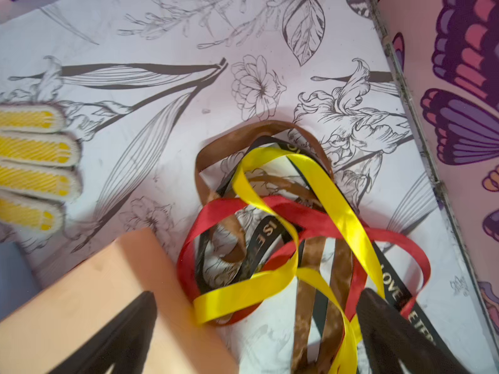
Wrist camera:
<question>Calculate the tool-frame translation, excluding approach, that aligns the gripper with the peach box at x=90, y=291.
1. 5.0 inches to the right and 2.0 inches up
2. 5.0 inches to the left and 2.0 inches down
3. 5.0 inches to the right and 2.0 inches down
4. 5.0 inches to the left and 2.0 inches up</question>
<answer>2</answer>
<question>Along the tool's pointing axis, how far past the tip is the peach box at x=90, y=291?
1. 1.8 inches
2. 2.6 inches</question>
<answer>1</answer>
